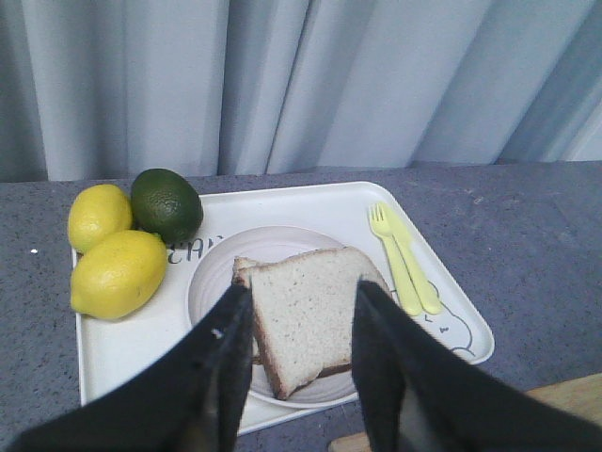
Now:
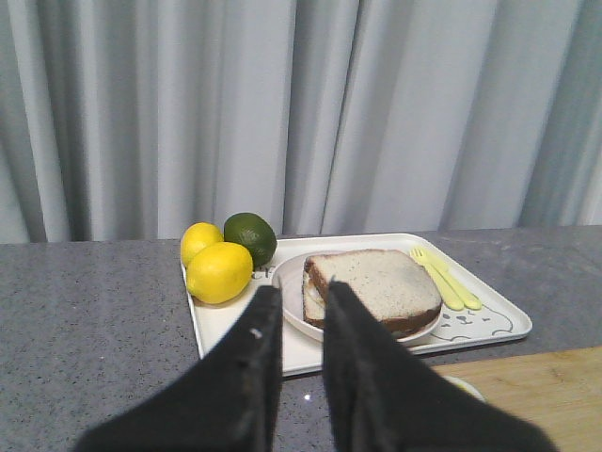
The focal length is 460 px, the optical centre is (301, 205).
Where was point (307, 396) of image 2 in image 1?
out of view
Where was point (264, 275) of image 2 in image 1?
[186, 256]
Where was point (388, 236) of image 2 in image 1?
[348, 184]
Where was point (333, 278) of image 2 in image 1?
[269, 305]
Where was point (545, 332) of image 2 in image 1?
[505, 347]
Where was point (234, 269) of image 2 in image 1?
[136, 282]
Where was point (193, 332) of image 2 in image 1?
[78, 370]
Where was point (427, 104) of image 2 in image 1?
[426, 20]
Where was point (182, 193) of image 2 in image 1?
[75, 127]
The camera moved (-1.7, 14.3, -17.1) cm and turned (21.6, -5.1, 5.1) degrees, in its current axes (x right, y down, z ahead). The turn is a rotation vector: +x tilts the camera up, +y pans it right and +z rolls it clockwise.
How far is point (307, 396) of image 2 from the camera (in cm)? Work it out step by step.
Match in image 1: out of view, so can't triangulate
Depth ~ 41.3 cm
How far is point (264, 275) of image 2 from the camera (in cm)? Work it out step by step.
Match in image 1: (186, 256)
Lens distortion: small
Without the rotation = (186, 256) rotated by (-21.6, 5.1, -5.1) degrees = (231, 456)
Disparity in y = 456 - 275 = 181 px
Pixels from centre = 456 - 205 = 251 px
Depth = (focal length * move down - pixels from centre * move ahead) / disparity = (460 * 14.3 - 251 * (-17.1)) / 181 = (6578 - (-4292.1)) / 181 = 10870.1 / 181 = 60.1 cm
